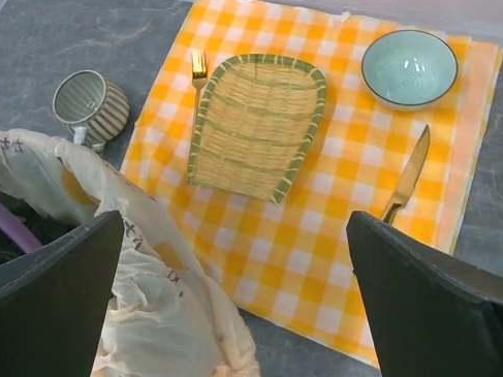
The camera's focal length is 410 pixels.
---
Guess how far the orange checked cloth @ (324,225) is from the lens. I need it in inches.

about 19.7 in

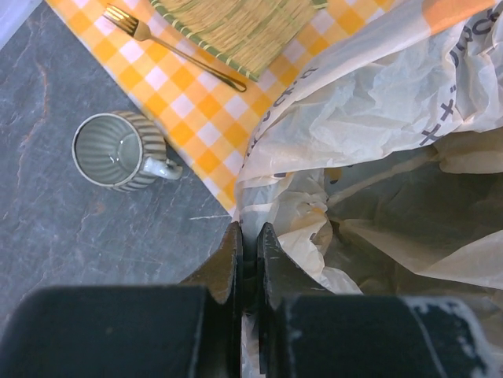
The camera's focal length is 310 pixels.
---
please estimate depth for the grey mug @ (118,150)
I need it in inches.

about 16.5 in

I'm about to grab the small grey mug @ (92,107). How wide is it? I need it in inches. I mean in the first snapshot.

about 4.4 in

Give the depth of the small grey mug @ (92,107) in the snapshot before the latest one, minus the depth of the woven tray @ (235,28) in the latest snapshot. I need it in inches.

8.7 in

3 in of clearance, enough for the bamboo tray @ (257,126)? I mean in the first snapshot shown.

no

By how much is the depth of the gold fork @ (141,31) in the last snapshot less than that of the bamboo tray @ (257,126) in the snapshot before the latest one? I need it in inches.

6.1 in

